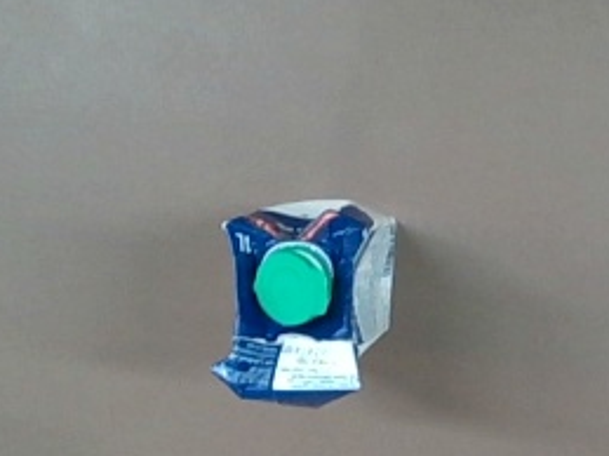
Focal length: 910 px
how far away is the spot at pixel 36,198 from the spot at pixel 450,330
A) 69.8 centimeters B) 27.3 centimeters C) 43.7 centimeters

B

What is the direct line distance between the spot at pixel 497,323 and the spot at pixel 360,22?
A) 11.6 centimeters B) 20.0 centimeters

B

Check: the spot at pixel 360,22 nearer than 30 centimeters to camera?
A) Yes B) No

B

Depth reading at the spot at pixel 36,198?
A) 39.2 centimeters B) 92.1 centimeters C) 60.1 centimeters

C

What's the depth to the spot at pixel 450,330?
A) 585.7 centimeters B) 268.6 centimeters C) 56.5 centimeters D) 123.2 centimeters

C

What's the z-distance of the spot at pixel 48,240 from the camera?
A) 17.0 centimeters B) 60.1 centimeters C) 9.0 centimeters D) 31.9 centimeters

B

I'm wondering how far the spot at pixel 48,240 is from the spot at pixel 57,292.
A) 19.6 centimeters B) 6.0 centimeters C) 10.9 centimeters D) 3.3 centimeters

D

